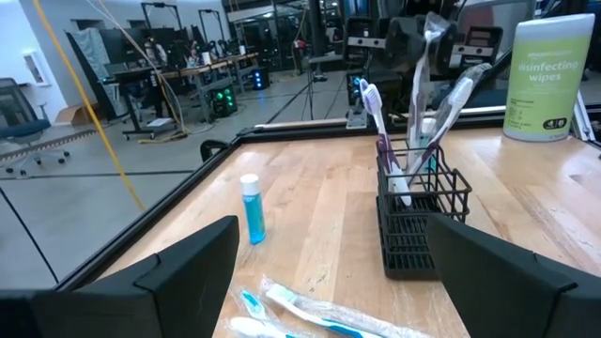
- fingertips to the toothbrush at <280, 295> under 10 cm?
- No
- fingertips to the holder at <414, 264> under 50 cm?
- Yes
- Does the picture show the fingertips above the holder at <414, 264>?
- Yes
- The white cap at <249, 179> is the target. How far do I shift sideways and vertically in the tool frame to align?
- Left: 8.0 cm; down: 8.7 cm
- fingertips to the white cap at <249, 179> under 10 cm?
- No
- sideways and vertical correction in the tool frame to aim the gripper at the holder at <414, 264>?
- Right: 10.8 cm; down: 14.8 cm
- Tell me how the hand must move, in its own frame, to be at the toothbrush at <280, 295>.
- Left: 3.4 cm; down: 17.1 cm; forward: 15.4 cm
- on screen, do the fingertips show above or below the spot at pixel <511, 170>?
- Below
